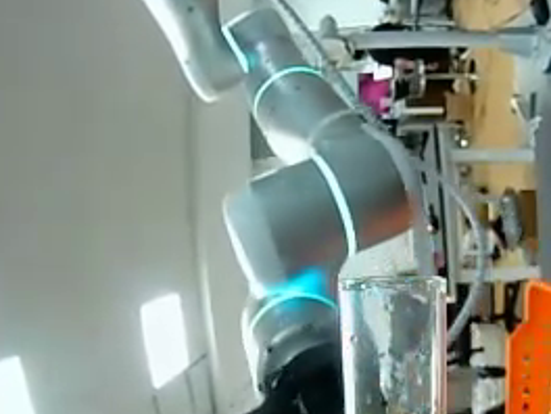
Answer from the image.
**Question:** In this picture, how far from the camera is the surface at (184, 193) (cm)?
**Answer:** Close to 389.4 cm.

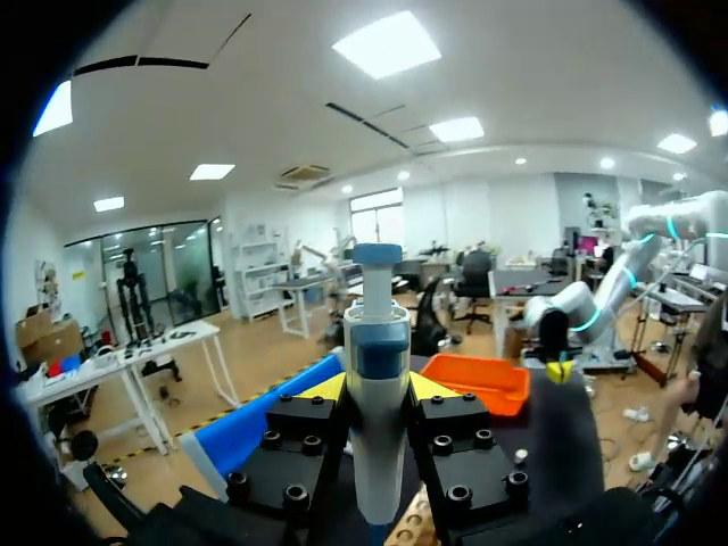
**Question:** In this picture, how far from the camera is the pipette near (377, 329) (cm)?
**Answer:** Close to 8.7 cm.

